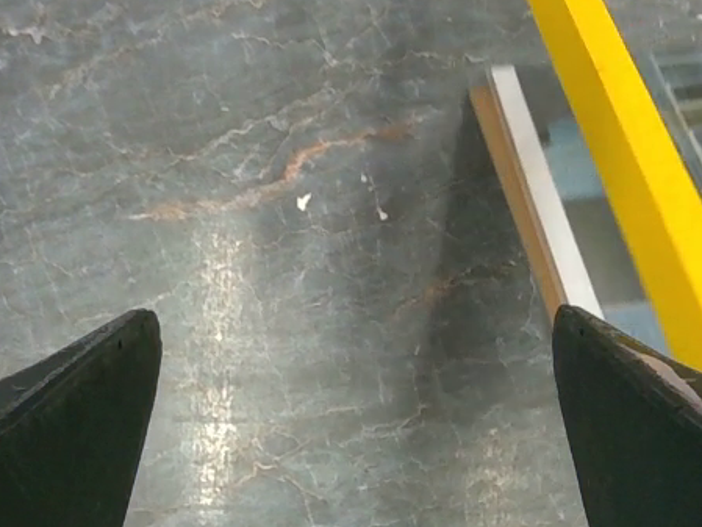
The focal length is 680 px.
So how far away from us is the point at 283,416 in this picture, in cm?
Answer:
41.4
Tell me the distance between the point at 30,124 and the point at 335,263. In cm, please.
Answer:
19.1
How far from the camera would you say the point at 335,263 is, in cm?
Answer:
40.6
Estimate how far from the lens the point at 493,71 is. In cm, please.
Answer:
40.0
